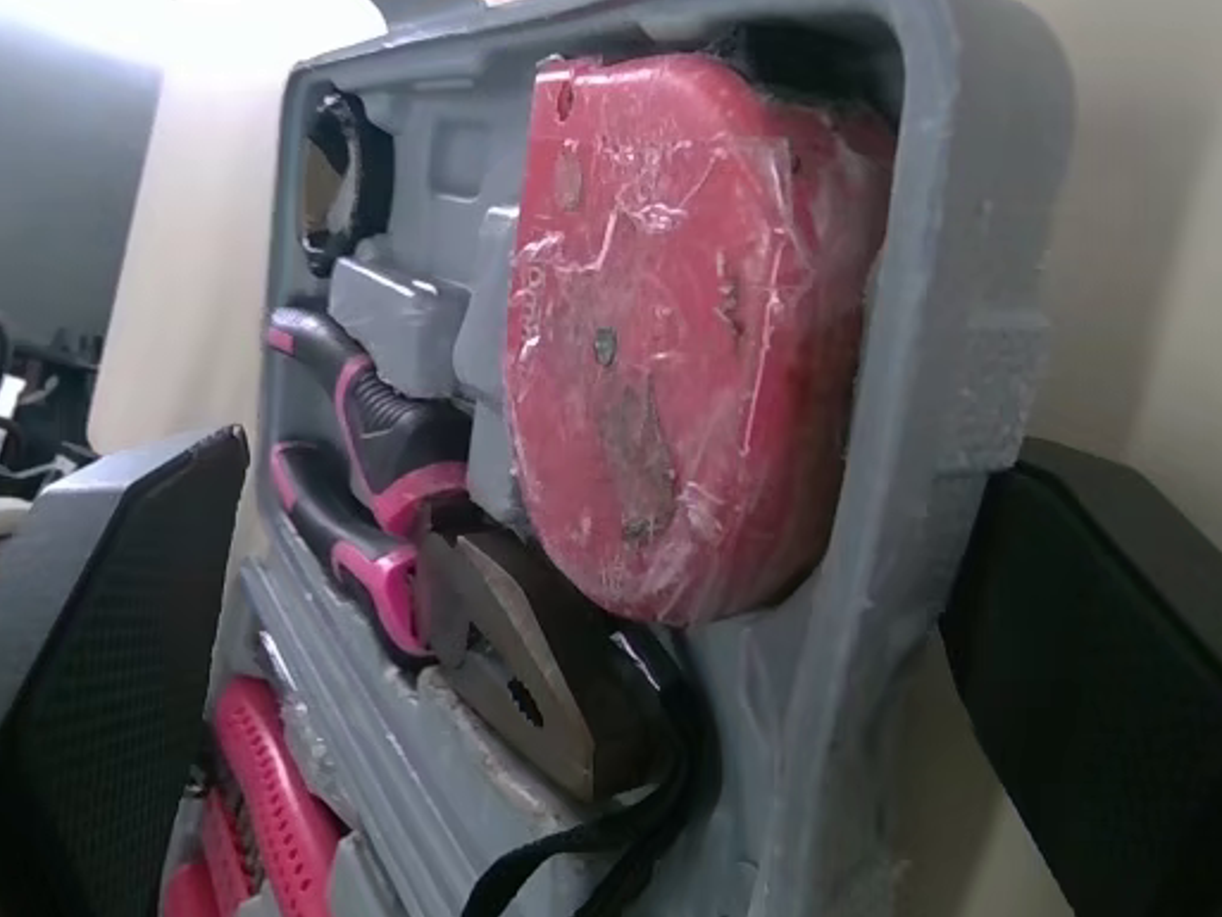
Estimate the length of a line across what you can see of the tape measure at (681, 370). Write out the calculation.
True size ≈ 5.4 cm
Endpoints: (649, 619), (722, 62)
Size in the image = √((722 − 649)² + (619 − 62)²) = 562 px
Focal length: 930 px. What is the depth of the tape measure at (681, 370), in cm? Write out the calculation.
Distance = focal length × true size / size in the image = 930 × 5.4 / 562 = 8.9 cm
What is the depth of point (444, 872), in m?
0.137
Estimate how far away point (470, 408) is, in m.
0.162
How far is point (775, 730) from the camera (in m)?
0.096
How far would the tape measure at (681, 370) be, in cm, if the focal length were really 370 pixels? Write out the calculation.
Distance = focal length × true size / size in the image = 370 × 5.4 / 562 = 3.6 cm
